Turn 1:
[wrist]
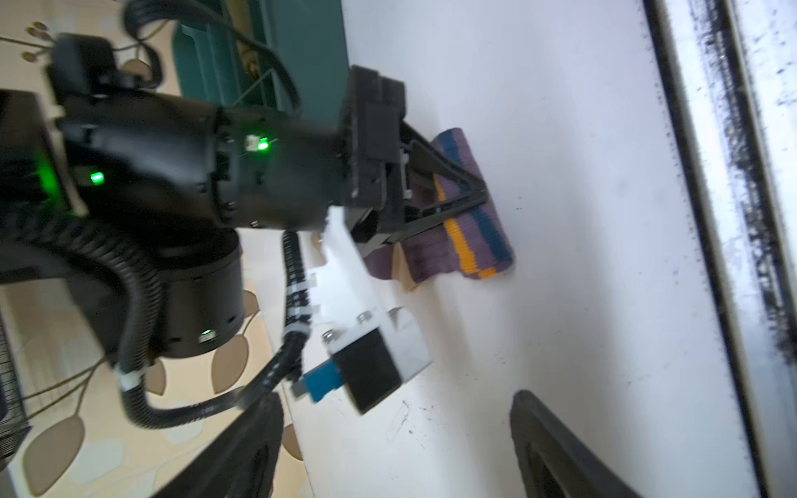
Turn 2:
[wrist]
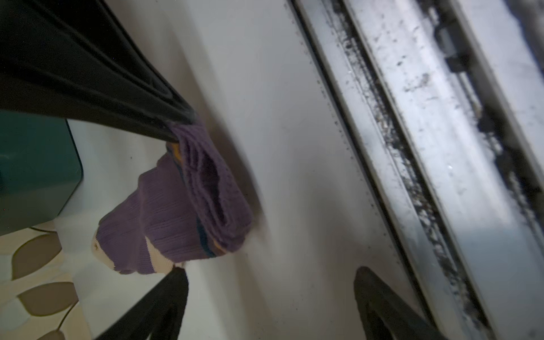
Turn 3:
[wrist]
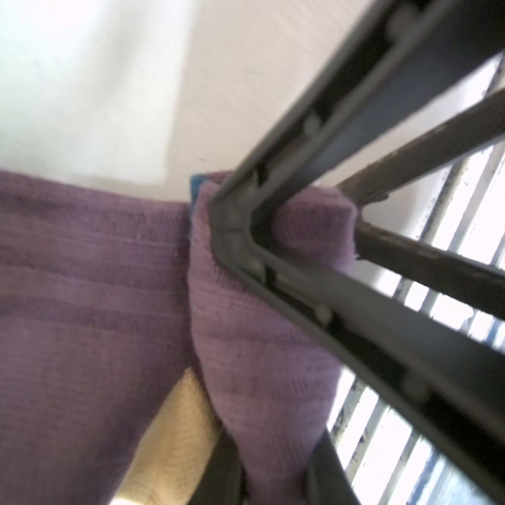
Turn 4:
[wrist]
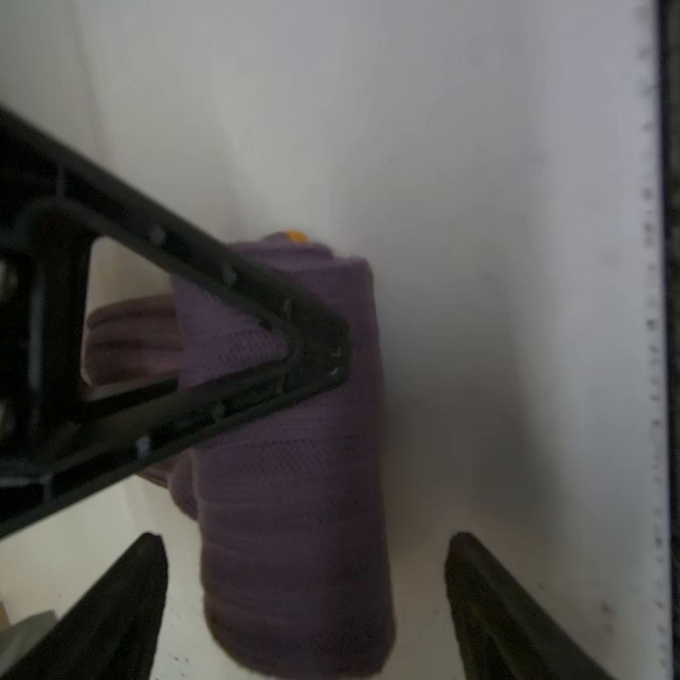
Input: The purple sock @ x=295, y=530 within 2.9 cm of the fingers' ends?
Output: Yep
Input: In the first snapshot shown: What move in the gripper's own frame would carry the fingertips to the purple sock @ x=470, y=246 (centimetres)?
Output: You'd move 4.9 cm to the right, 0.8 cm up and 10.1 cm forward.
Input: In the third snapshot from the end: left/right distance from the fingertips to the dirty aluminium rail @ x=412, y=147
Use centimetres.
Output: About 6.4 cm to the right, I think.
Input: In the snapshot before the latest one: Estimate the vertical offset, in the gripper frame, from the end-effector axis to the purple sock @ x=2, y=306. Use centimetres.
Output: Moving 4.2 cm up aligns it.
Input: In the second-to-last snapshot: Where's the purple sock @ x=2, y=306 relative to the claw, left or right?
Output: Left, I think.
